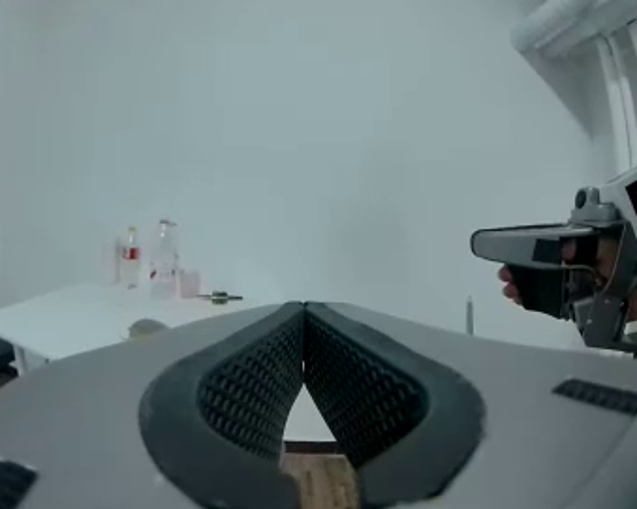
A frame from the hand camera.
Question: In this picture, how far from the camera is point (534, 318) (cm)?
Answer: It's 128.4 centimeters away.

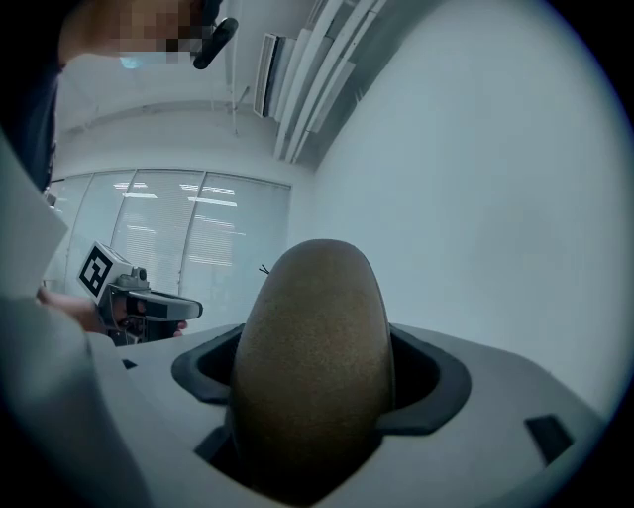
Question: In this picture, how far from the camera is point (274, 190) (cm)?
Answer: It's 174.4 centimeters away.

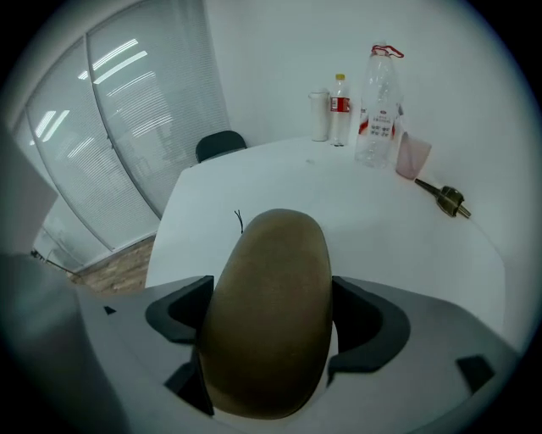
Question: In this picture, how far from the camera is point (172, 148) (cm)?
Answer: It's 91.4 centimeters away.

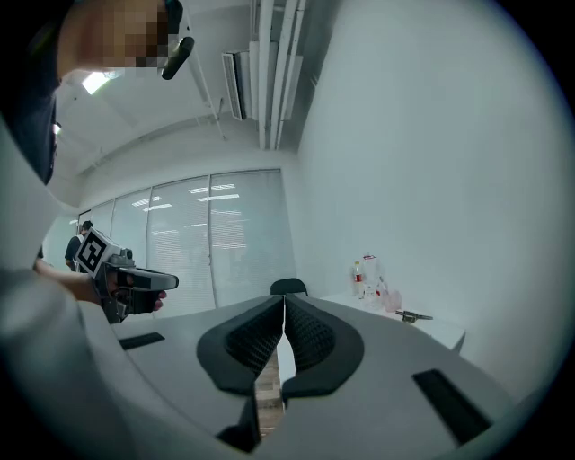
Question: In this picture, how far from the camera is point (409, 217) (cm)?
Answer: It's 45.6 centimeters away.

